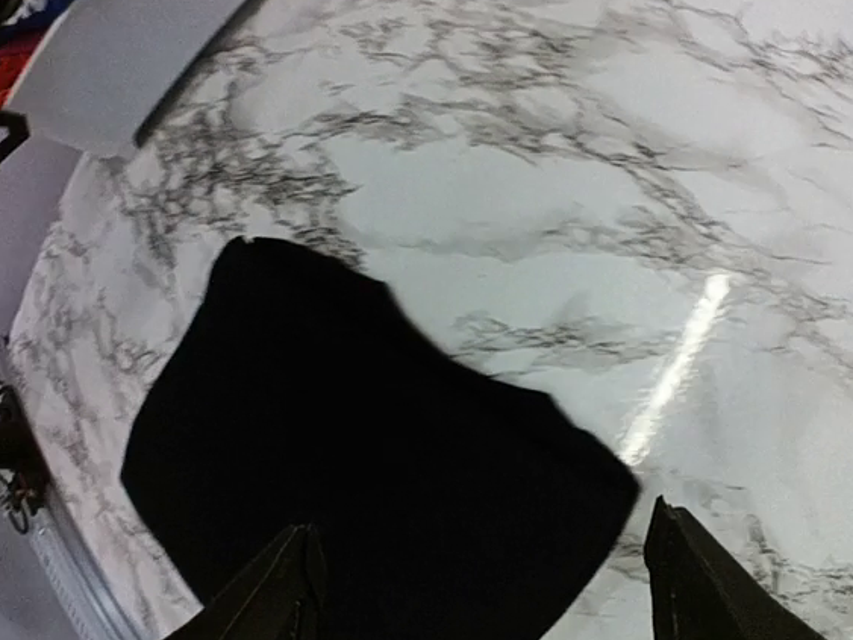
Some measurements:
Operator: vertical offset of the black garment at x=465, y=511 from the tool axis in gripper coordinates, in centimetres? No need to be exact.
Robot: 13 centimeters down
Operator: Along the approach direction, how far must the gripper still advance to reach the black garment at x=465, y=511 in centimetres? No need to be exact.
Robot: 12 centimeters
